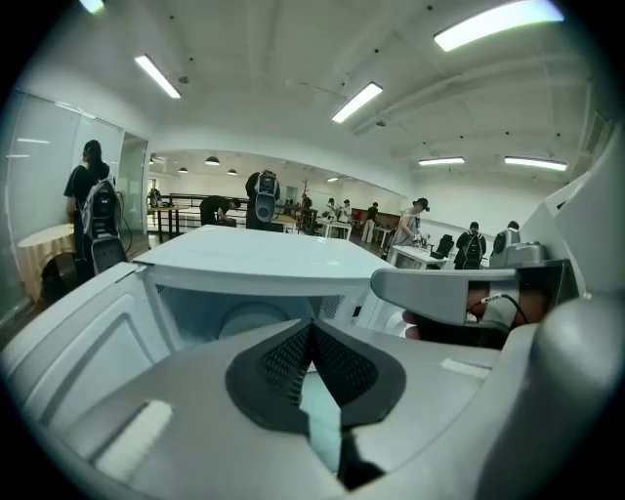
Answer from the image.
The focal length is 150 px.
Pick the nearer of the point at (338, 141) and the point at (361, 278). That's the point at (361, 278).
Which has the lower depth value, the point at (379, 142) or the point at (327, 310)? The point at (327, 310), by the look of it.
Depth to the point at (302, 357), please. Somewhere near 0.088 metres.
